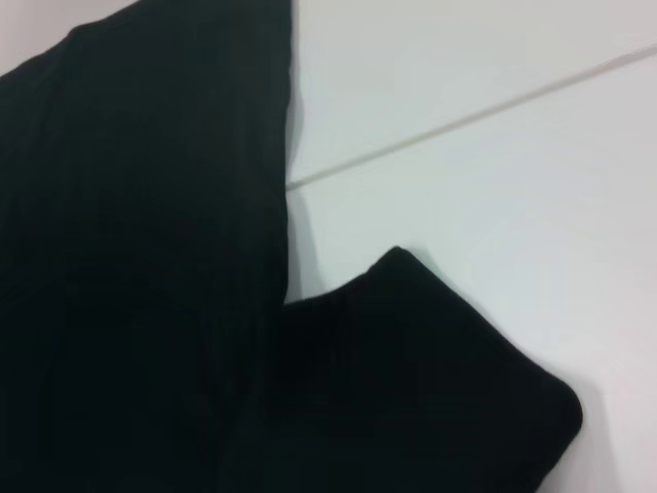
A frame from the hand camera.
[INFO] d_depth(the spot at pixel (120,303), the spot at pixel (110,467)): 0.065 m
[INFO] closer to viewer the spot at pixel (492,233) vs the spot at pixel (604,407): the spot at pixel (604,407)
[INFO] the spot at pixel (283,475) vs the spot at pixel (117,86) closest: the spot at pixel (283,475)
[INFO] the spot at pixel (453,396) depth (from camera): 0.249 m
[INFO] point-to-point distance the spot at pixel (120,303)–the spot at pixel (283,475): 0.162 m
